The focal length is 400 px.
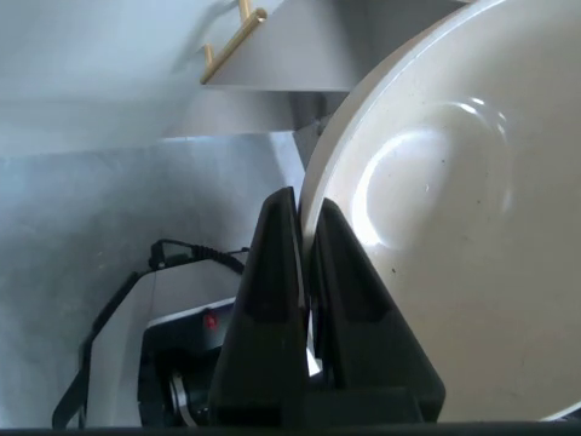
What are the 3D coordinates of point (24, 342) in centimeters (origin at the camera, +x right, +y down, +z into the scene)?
(-56.9, 26.6, 80.6)

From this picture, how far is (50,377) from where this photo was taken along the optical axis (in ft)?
2.785

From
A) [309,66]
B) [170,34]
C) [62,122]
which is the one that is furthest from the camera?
[309,66]

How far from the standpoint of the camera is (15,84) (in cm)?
35.6

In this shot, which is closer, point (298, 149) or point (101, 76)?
point (101, 76)

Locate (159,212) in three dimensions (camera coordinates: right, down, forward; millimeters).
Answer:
(-318, -13, 938)

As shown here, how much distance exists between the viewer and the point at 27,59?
12.52 inches

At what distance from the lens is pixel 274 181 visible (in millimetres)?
1091

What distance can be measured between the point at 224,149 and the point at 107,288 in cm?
44.1

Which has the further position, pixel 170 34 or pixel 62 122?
pixel 62 122

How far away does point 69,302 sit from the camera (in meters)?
0.845

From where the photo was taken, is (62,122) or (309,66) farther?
(309,66)

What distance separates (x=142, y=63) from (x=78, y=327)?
709mm

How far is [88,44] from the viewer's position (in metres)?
0.315

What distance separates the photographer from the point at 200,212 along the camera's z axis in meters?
0.993

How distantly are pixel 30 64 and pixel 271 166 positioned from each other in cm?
78.4

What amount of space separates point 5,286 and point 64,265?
0.383 feet

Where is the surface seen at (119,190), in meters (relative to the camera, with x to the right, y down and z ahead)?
(-0.393, -0.062, 0.883)

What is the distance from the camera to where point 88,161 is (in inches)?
33.05

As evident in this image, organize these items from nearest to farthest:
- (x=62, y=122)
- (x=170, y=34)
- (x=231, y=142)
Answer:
(x=170, y=34)
(x=62, y=122)
(x=231, y=142)

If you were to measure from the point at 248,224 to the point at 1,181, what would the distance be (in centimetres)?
56.7

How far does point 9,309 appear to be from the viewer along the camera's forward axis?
2.578ft

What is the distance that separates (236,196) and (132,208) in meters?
0.269
